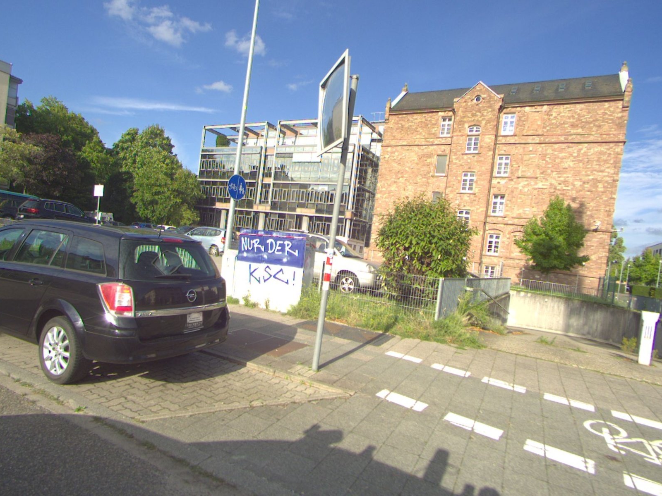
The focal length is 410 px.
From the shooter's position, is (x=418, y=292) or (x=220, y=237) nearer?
(x=418, y=292)

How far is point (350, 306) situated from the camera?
842cm

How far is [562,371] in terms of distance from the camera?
6.43 metres

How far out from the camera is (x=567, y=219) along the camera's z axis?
32233 mm

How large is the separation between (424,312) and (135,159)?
5627 centimetres

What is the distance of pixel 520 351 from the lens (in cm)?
745

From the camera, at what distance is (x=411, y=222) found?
32.3 feet

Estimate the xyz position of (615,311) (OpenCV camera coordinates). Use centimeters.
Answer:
(1694, 365, 2533)

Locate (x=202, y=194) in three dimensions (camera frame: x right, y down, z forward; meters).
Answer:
(-17.81, -7.05, 55.81)

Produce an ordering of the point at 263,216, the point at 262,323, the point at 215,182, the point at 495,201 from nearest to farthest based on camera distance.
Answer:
the point at 262,323, the point at 495,201, the point at 263,216, the point at 215,182

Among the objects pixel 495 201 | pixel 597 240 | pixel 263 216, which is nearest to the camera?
pixel 597 240

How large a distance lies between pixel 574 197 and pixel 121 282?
42811 mm

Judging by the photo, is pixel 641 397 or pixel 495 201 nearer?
pixel 641 397

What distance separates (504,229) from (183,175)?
39.8 meters

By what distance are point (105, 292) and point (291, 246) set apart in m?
5.06

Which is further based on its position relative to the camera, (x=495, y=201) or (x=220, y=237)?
(x=495, y=201)

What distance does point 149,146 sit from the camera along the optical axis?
56037 mm

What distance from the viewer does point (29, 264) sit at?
13.5 ft

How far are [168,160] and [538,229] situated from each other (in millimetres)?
45264

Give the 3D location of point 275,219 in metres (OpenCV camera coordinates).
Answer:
(-7.35, -3.61, 53.81)

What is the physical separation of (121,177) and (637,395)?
60977mm

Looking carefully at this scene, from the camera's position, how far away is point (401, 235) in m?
9.69

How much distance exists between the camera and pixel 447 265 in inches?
373
